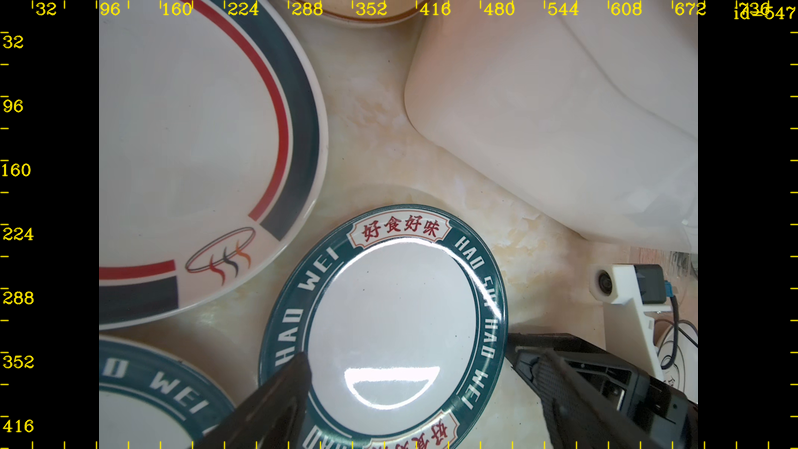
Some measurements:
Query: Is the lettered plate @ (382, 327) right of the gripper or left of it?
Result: Left.
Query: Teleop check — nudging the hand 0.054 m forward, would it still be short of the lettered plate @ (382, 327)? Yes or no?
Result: Yes.
